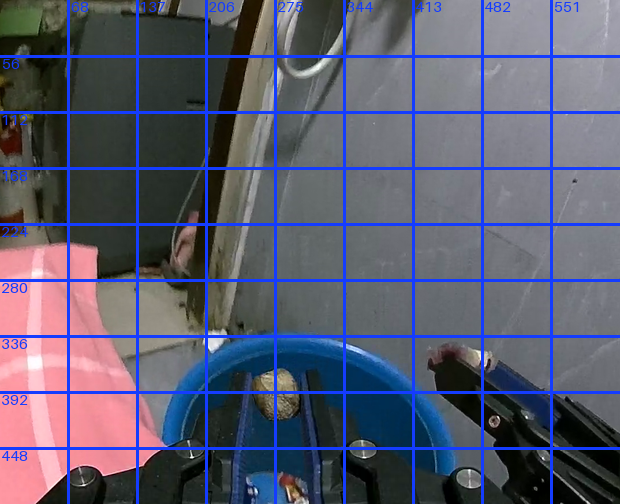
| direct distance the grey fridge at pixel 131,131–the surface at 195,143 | 22.8 centimeters |
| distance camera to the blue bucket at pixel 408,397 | 34.8 centimeters |
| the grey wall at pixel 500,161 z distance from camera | 51.5 centimeters |
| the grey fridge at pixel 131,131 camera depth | 89.0 centimeters |
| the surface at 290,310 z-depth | 92.4 centimeters |
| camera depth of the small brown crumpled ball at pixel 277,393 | 11.1 centimeters |
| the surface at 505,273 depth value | 52.7 centimeters |
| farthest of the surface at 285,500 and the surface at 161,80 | the surface at 161,80 |
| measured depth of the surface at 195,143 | 107.0 centimeters |
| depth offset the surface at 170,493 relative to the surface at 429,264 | -57.7 centimeters |
